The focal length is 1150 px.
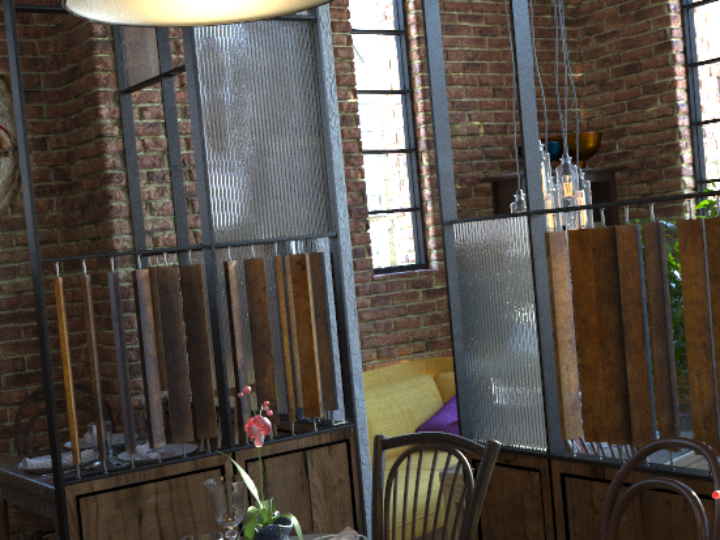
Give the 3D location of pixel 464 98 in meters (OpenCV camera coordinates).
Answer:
(0.55, -0.92, 6.21)

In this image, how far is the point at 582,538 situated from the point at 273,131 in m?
1.49

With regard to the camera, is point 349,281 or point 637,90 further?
point 637,90

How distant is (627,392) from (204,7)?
49.9 inches

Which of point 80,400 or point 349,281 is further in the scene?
point 80,400

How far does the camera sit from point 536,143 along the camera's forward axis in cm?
281

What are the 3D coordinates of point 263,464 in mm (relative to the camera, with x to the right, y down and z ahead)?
(-285, 575, 3379)

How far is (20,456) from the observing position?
165 inches

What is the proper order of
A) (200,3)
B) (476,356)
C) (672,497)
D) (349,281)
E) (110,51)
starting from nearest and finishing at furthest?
(200,3) < (672,497) < (476,356) < (349,281) < (110,51)

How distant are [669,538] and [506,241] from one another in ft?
2.71

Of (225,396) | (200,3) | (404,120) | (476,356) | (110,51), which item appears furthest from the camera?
(404,120)

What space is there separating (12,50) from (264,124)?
77 centimetres

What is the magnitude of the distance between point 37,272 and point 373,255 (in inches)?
122

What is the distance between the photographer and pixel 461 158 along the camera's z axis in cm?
617

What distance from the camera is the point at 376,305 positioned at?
5821 mm

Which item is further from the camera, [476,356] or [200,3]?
[476,356]

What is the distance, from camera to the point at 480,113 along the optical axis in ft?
20.5

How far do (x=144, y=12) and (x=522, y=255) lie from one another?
1116 mm

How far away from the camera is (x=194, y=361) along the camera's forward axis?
3.28m

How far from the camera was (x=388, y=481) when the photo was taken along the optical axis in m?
2.81

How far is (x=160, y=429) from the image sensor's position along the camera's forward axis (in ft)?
10.5

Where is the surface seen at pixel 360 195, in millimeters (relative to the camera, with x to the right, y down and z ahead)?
(-3, -372, 5781)

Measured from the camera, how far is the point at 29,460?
3.82m
